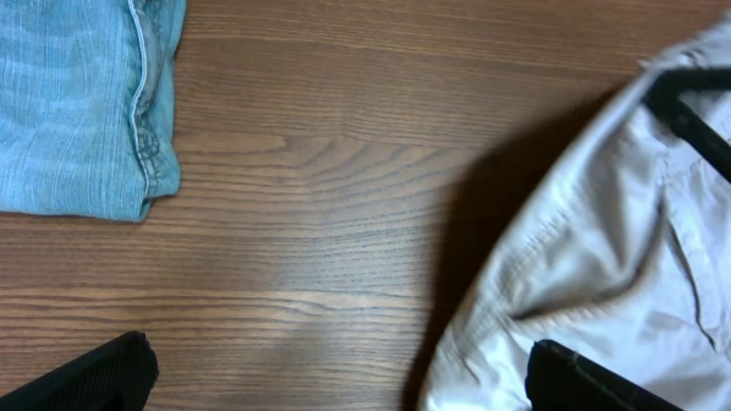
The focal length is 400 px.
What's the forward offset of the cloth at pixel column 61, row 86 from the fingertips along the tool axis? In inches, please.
8 in.
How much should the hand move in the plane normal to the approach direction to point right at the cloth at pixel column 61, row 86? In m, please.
Left by 0.19 m, then up by 0.03 m.
